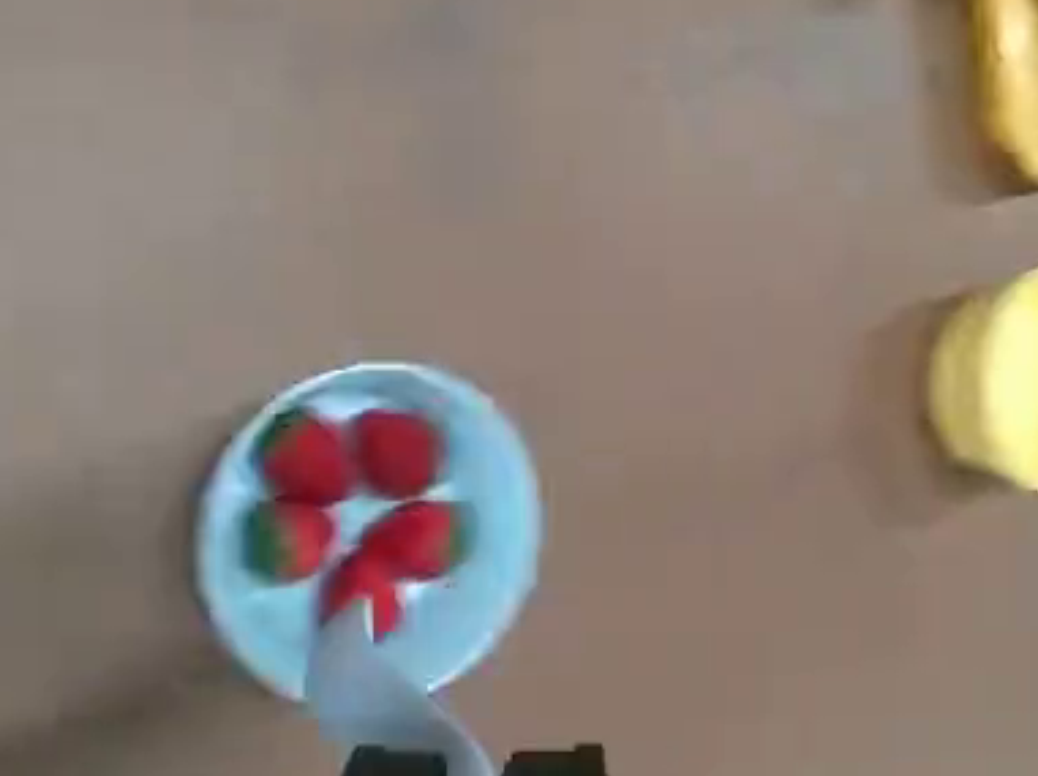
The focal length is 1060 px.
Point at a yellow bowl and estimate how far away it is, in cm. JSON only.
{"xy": [1028, 374], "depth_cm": 56.1}
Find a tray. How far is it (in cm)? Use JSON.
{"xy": [1023, 63], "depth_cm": 53.7}
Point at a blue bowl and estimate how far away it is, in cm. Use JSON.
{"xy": [374, 524], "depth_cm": 38.6}
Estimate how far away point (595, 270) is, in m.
0.45
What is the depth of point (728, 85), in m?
0.48
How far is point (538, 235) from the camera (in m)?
0.43
